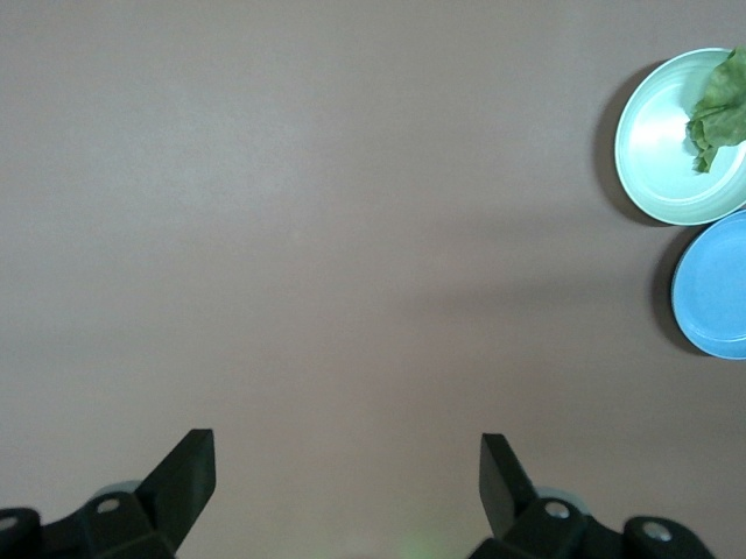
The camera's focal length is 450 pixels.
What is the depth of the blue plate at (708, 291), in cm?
59.0
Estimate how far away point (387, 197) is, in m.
0.56
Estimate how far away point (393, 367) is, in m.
0.60
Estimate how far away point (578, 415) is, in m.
0.62
